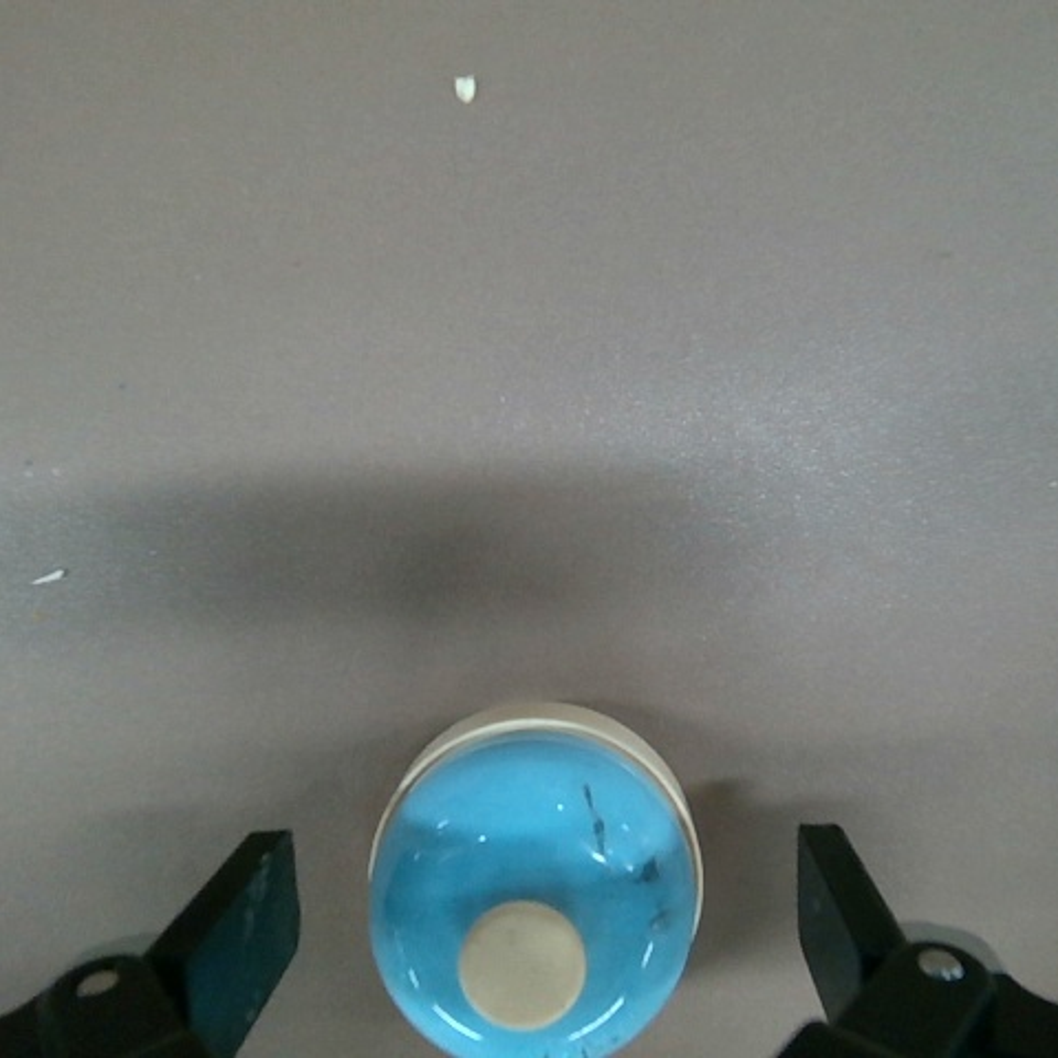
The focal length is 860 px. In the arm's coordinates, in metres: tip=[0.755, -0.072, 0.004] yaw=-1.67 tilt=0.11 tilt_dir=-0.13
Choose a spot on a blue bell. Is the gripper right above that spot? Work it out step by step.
Blue bell: pixel (532, 895)
Where the gripper would land: (546, 842)
Error right in the picture ≈ -0.001 m
Error up in the picture ≈ 0.001 m
Picture right, in the arm's axes = (cos(yaw), sin(yaw)) = (cos(-1.67), sin(-1.67)) = (-0.099, -0.995)
Picture up, in the arm's axes = (-sin(yaw), cos(yaw)) = (0.995, -0.099)
Move = error right · picture right + error up · picture up = -0.001 · (-0.099, -0.995) + 0.001 · (0.995, -0.099) = (0.001, 0.001) m
Goal = tip + move = (0.755, -0.072) + (0.001, 0.001) = (0.756, -0.071) m
Distance to move = √(0.001² + 0.001²) = 0.001 m
Lined up (within 0.02 m)? 0.001 < 0.02, so yes
